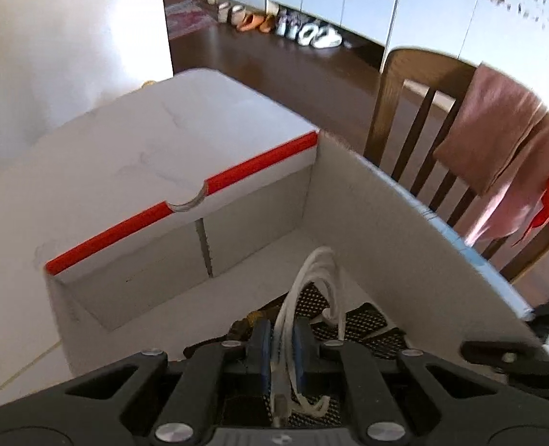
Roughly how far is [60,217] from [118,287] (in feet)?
0.568

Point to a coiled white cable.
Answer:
(287, 318)

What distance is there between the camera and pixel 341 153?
9.52 inches

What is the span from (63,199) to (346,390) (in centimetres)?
38.0

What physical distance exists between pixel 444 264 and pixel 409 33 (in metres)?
1.864

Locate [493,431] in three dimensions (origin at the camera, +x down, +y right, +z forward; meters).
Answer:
(0.039, 0.041, 0.050)

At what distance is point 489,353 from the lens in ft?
0.595

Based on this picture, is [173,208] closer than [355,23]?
Yes

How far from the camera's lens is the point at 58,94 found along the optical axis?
97.6 cm

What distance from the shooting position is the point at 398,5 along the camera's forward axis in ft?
5.128

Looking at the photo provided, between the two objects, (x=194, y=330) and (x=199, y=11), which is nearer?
(x=194, y=330)

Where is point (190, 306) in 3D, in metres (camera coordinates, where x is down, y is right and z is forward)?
(0.067, -0.068, 0.280)

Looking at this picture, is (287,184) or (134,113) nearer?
(287,184)

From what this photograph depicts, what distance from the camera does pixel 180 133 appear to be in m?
0.415

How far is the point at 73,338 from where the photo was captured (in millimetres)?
168

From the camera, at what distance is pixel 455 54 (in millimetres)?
1499

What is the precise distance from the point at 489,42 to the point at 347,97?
2.619 ft

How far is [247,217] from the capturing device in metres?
0.268

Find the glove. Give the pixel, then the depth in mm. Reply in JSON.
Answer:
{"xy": [362, 329], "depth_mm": 266}
